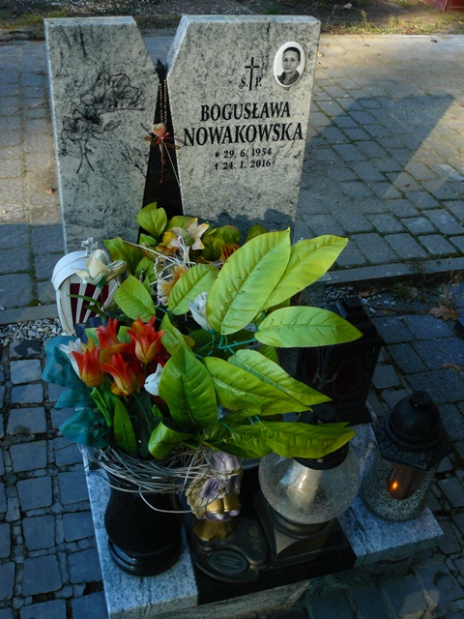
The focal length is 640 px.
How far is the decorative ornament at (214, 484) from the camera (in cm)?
126.5
